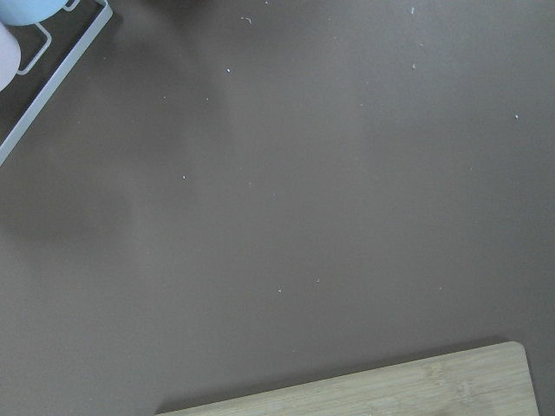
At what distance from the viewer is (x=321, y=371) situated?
1.155 feet

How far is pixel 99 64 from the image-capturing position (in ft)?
1.21

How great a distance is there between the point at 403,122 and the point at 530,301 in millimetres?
204

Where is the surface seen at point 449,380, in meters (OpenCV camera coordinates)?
(0.148, 0.147, 0.345)

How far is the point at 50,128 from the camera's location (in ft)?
1.18

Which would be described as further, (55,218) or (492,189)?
(492,189)

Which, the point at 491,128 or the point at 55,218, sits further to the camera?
the point at 491,128

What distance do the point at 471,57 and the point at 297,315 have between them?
0.987ft

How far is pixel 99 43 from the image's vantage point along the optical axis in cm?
36.9

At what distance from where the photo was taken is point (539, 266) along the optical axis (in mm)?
378

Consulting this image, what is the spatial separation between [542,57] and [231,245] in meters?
0.36

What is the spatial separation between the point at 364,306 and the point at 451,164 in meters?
0.16

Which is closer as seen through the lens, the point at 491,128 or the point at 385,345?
the point at 385,345

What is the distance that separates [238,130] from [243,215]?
0.258 ft

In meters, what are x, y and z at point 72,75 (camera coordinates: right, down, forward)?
(-0.186, -0.122, 0.364)

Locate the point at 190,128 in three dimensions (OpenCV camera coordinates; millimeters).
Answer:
(-80, -74, 368)

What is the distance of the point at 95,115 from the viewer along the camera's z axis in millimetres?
362

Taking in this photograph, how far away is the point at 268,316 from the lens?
13.94 inches

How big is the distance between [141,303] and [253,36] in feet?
0.87

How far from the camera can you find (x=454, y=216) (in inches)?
14.85

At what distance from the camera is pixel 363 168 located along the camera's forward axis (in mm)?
376
